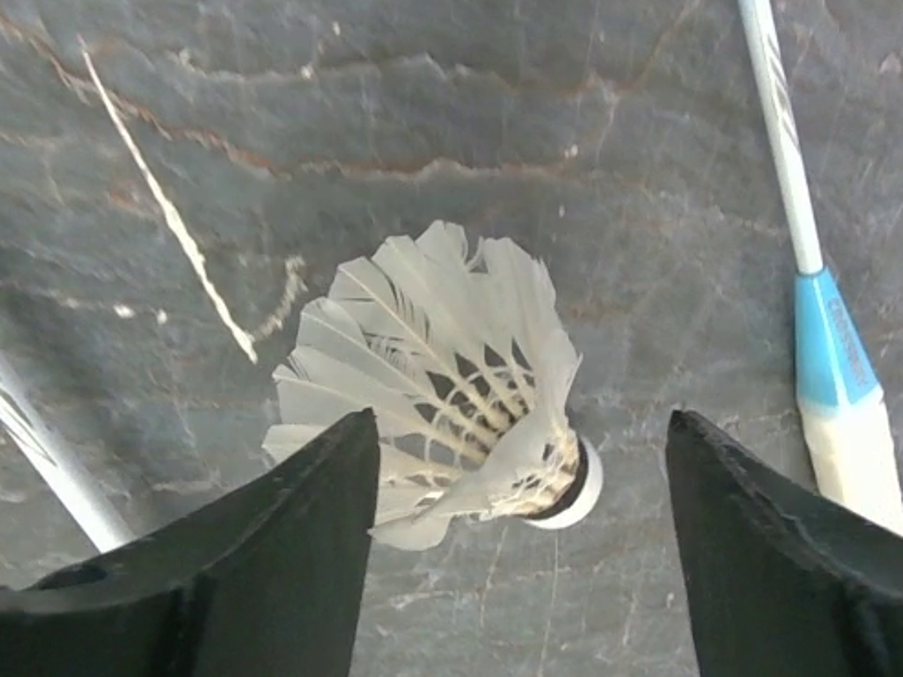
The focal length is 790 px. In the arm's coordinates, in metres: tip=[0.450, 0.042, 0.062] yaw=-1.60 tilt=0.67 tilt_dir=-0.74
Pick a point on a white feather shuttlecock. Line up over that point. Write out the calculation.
White feather shuttlecock: at (435, 344)
Going straight down, the gripper lands at: (501, 405)
Gap right in the picture: about -0.011 m
Gap up in the picture: about 0.014 m
Picture right, in the arm's axes = (cos(yaw), sin(yaw)) = (cos(-1.60), sin(-1.60)) = (-0.029, -1.000)
Picture up, in the arm's axes = (-sin(yaw), cos(yaw)) = (1.000, -0.029)
Move = gap right * picture right + gap up * picture up = -0.011 * (-0.029, -1.000) + 0.014 * (1.000, -0.029) = (0.014, 0.011) m
New position = tip + move = (0.450, 0.042) + (0.014, 0.011) = (0.464, 0.053) m
Length of the move = sqrt(0.014^2 + 0.011^2) = 0.018 m
Lined up before the move (within 0.02 m)? 0.018 < 0.02, so yes
